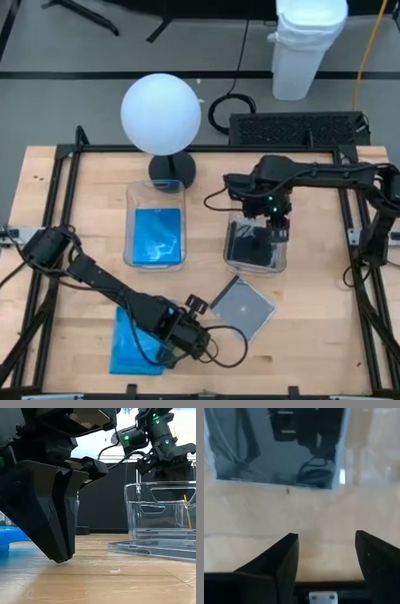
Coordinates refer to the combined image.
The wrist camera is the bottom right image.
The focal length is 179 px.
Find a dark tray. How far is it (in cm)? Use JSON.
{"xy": [278, 446], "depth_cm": 18.2}
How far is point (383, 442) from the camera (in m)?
0.182
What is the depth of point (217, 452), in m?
0.190
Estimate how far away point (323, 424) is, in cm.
17.1
